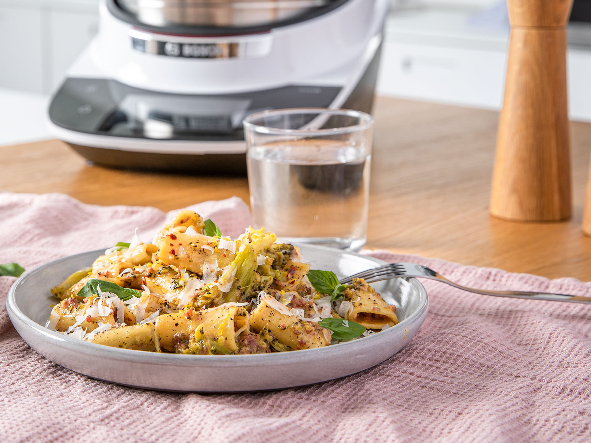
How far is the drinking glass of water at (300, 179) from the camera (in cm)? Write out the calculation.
Endpoints: (311, 108), (311, 243)
Real size ≈ 12.3 cm
Size in pixels = 243 - 108 = 135 px
Focal length ≈ 840 px
Distance from the camera = focal length × real size / size in pixels = 840 × 12.3 / 135 = 76.5 cm
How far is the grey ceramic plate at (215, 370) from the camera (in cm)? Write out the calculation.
Endpoints: (10, 322), (428, 311)
Real size ≈ 23.7 cm
Size in pixels = √((428 - 10)² + (322 - 311)²) = 418 px
Distance from the camera = focal length × real size / size in pixels = 840 × 23.7 / 418 = 47.6 cm
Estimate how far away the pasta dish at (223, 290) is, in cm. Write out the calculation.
Endpoints: (50, 290), (397, 316)
Real size ≈ 22.2 cm
Size in pixels = √((397 - 50)² + (316 - 290)²) = 348 px
Distance from the camera = focal length × real size / size in pixels = 840 × 22.2 / 348 = 53.6 cm
